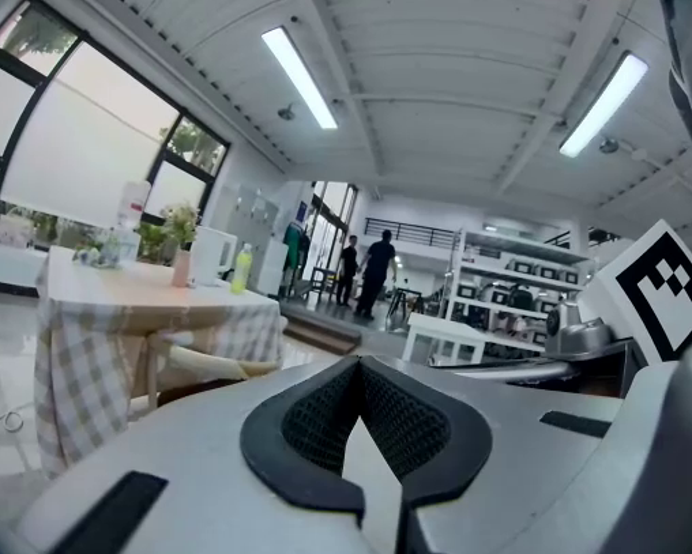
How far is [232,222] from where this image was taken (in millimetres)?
2512

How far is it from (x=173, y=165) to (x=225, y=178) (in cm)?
77.1

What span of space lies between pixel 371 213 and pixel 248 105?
3.493 metres

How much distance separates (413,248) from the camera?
455.0cm

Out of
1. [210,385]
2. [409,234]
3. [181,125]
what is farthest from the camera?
[409,234]

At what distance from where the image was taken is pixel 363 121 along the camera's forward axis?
198.1 centimetres

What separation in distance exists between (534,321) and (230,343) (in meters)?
3.152

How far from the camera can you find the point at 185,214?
2.044 ft

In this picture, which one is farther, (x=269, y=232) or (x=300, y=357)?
(x=269, y=232)

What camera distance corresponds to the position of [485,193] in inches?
100.12

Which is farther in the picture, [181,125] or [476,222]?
[476,222]

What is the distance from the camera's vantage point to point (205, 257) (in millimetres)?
806

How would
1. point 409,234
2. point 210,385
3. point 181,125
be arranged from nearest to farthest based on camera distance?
point 210,385 < point 181,125 < point 409,234

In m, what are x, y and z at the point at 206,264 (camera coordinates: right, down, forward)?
(-0.616, -0.044, 0.815)

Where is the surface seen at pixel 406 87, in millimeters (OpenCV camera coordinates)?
(584, -1834, 1483)

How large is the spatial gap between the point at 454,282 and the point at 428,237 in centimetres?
255.0

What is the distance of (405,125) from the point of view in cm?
205.1

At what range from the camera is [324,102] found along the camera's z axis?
5.150 ft

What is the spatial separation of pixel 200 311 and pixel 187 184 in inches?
115.74

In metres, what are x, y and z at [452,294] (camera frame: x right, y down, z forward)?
(1.213, 0.218, 2.192)

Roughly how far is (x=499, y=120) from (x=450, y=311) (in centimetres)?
216.6

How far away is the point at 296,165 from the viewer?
3.658 m

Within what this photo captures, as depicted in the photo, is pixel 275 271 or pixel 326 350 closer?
pixel 326 350
